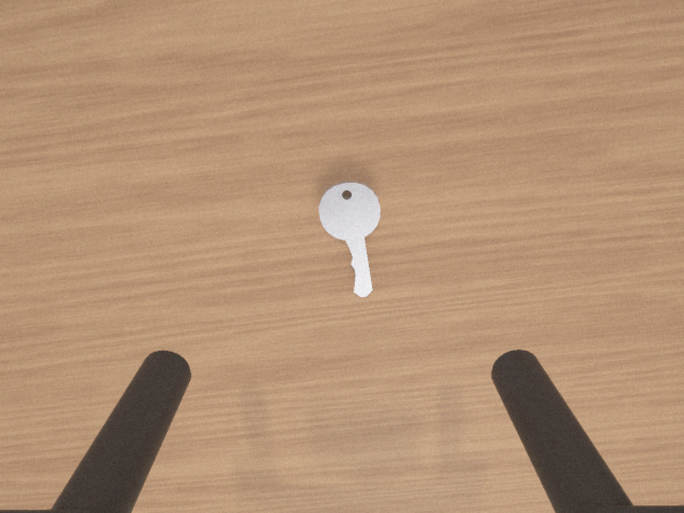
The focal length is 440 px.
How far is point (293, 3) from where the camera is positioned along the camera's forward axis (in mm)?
150

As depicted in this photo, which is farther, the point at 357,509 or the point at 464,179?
the point at 357,509

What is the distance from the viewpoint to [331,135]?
6.71 inches

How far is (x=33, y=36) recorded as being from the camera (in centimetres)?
15.5

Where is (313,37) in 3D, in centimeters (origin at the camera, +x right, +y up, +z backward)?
(-1.0, 7.7, -15.5)

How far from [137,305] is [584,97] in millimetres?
208

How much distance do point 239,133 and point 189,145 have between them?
0.02 m

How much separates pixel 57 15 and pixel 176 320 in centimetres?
12.9

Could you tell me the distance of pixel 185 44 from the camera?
6.14 inches

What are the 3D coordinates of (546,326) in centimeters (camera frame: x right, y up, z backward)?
(9.9, -3.4, -21.1)

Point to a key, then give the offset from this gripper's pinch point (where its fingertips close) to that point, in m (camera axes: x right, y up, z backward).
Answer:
[352, 223], offset (0.004, 0.046, -0.057)

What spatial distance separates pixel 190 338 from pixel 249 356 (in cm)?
3.0

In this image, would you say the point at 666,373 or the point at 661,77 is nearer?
the point at 661,77

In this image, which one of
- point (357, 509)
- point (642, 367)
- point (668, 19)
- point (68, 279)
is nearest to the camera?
point (668, 19)

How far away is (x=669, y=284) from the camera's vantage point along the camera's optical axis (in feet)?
0.66

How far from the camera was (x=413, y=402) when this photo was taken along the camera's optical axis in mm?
233

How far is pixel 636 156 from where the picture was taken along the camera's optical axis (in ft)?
0.57

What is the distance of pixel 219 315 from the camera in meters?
0.21
